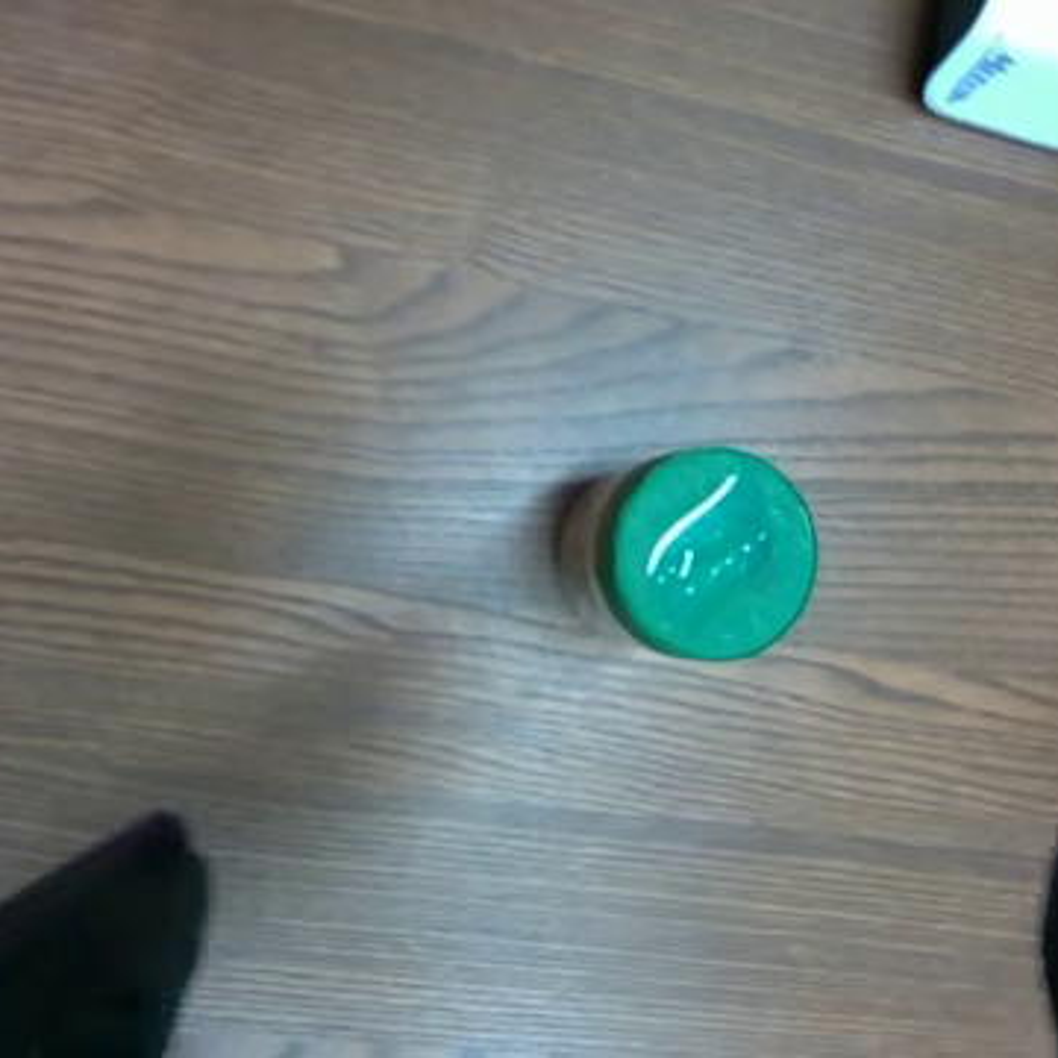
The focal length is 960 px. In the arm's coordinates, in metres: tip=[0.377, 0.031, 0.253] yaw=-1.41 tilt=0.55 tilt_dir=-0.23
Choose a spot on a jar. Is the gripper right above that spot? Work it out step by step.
Jar: pixel (686, 542)
Where the gripper would land: (422, 654)
Gap right in the picture ≈ 0.071 m
Gap up in the picture ≈ 0.040 m
Picture right, in the arm's axes = (cos(yaw), sin(yaw)) = (cos(-1.41), sin(-1.41)) = (0.160, -0.987)
Picture up, in the arm's axes = (-sin(yaw), cos(yaw)) = (0.987, 0.160)
Move = gap right * picture right + gap up * picture up = 0.071 * (0.160, -0.987) + 0.040 * (0.987, 0.160) = (0.051, -0.064) m
Goal = tip + move = (0.377, 0.031) + (0.051, -0.064) = (0.428, -0.033) m
Length of the move = sqrt(0.051^2 + (-0.064)^2) = 0.082 m
Lined up (within 0.02 m)? 0.082 >= 0.02, so no
